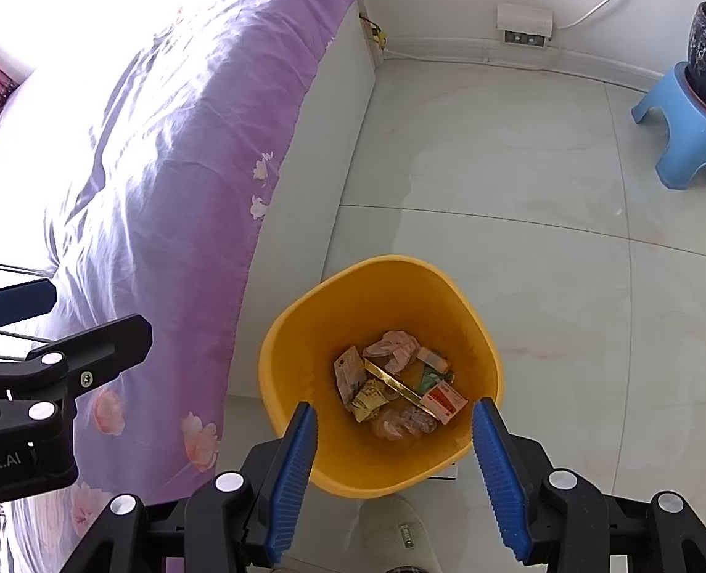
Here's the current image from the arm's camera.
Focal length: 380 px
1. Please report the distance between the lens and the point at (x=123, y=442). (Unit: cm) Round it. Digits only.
29
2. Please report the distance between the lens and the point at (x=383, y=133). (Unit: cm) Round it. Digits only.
89
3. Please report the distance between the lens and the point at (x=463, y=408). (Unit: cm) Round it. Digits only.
49
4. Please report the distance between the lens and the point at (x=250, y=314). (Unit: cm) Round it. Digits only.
56
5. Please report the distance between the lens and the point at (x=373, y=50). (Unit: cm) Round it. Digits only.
89
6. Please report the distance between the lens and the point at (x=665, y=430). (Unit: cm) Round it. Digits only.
51
